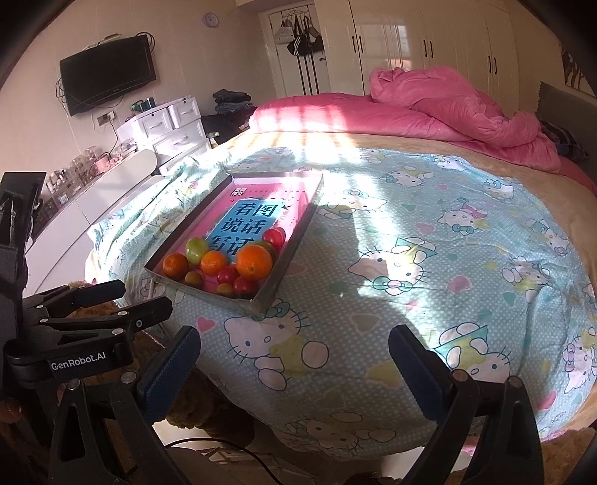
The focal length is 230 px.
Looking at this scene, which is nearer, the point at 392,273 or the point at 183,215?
the point at 392,273

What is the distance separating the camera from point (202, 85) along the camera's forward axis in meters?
1.637

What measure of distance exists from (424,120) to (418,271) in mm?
705

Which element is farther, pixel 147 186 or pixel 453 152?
pixel 147 186

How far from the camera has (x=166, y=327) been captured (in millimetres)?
299

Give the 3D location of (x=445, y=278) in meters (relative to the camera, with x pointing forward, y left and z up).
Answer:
(0.251, -0.194, -0.023)

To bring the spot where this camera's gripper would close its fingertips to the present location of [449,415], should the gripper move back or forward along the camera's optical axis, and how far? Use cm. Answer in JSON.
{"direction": "back", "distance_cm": 8.4}

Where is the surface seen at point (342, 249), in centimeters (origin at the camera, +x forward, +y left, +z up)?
(32.2, -6.6, 1.6)

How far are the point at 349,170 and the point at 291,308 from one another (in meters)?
0.380

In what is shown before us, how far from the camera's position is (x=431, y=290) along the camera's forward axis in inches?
9.65

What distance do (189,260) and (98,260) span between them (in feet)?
1.254

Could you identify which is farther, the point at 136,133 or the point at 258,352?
the point at 136,133

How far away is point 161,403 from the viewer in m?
0.063

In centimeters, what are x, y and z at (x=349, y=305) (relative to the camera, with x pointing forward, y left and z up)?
(25.9, -6.2, -5.2)

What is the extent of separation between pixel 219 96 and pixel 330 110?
69.05 inches

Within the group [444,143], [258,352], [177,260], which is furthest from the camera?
[444,143]

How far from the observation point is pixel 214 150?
0.774 m

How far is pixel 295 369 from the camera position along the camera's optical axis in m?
0.222

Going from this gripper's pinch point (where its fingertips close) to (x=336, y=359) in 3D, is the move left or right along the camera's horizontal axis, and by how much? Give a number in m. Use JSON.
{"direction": "right", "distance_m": 0.040}

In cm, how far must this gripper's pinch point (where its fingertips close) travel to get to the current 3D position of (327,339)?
11.8

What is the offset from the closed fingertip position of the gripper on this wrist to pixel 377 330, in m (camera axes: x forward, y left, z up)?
(0.096, -0.086, -0.037)

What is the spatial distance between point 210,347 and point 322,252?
20.1 cm

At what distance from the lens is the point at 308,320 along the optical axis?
25.4 cm

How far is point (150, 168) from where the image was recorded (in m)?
1.128

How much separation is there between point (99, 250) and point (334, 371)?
2.132 feet

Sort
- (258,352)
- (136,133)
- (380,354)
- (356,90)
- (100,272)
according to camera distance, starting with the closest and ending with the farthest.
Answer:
(380,354), (258,352), (100,272), (136,133), (356,90)

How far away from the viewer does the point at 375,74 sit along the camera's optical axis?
0.769 metres
